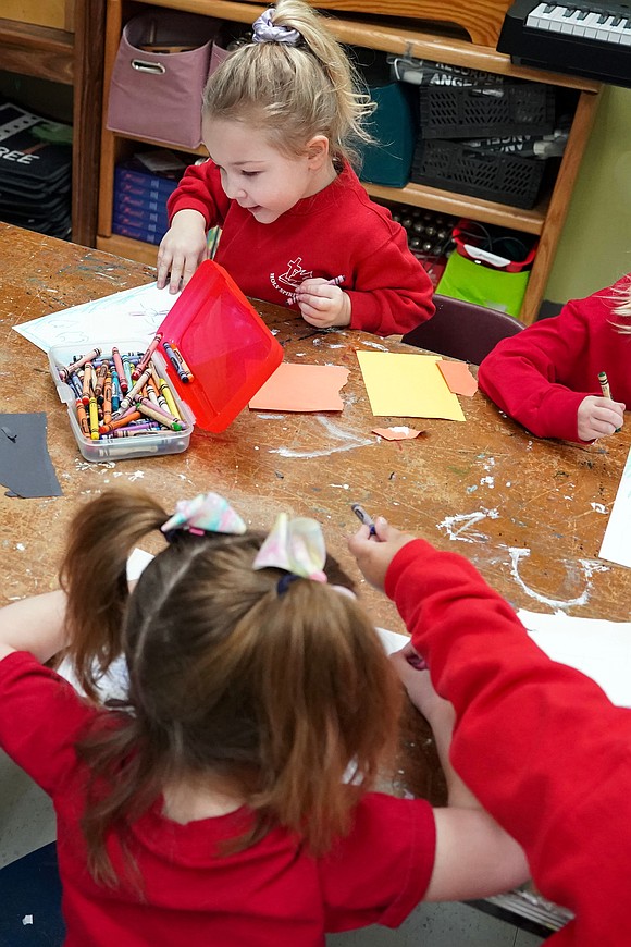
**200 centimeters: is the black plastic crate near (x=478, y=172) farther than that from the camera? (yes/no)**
Yes

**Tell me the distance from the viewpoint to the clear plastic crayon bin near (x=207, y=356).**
182.6 centimeters

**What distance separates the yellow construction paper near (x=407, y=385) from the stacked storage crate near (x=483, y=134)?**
108.9 centimeters

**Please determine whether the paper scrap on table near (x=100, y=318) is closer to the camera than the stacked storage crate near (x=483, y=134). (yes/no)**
Yes

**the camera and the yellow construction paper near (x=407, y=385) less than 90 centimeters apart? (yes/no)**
No

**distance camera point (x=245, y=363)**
177.9 centimeters

